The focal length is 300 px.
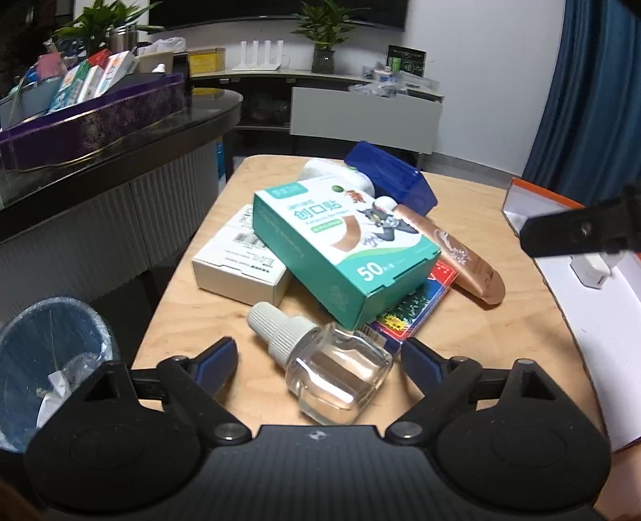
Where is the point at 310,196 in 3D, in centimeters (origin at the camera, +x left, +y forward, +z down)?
(0.6, 18.5, -4.9)

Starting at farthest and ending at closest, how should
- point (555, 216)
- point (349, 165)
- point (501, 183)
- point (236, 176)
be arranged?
1. point (501, 183)
2. point (236, 176)
3. point (349, 165)
4. point (555, 216)

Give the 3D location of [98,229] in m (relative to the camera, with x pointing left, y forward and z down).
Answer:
(0.283, 0.303, -0.057)

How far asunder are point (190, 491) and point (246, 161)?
39.0cm

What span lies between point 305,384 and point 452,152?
6.090 feet

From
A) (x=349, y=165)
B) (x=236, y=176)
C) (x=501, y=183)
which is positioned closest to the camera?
(x=349, y=165)

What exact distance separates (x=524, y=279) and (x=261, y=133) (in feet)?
5.15

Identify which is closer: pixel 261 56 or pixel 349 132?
pixel 349 132

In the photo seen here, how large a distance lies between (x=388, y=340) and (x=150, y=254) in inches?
15.47

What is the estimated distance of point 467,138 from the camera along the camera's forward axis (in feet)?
4.94

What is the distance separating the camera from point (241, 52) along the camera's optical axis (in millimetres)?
1229

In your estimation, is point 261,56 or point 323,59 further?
point 261,56

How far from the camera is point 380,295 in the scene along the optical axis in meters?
0.14

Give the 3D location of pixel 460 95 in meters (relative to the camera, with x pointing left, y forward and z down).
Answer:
(-0.797, 1.332, -1.004)

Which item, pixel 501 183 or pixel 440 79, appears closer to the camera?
pixel 440 79

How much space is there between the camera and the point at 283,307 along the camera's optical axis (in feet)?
0.62

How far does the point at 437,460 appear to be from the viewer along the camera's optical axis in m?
0.05

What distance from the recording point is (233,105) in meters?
0.42

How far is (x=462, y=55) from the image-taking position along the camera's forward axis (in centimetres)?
115.8

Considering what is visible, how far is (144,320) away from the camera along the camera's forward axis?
0.49m

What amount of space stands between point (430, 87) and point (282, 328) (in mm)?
1536

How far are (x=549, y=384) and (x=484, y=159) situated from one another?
6.361 feet

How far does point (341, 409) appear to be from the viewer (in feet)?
0.38
